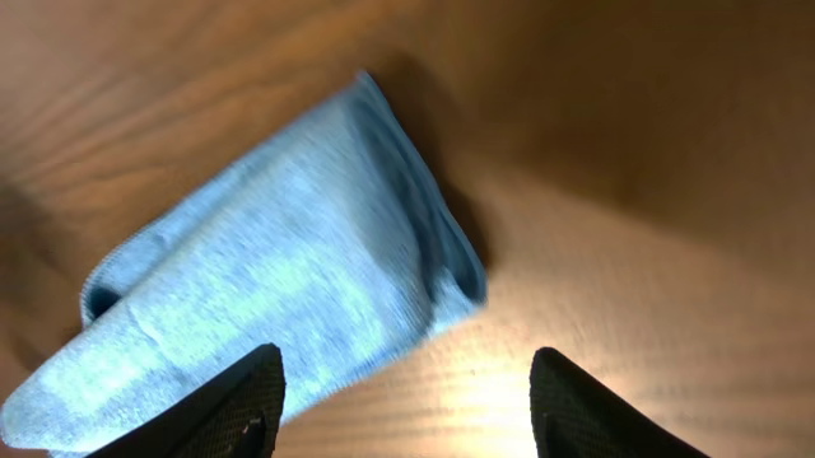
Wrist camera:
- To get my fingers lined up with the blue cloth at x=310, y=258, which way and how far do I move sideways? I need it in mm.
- 37 mm left
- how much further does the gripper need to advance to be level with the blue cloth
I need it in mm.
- approx. 68 mm
